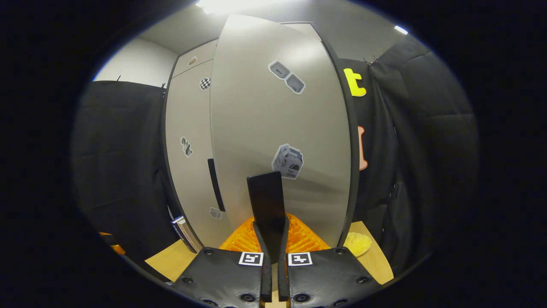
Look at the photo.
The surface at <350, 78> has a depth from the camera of 701 millimeters.
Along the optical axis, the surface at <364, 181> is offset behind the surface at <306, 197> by 608 millimeters.
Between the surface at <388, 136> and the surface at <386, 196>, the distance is 463 millimeters.
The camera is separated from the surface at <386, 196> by 675 millimeters.
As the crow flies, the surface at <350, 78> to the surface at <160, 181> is 1602 millimeters.
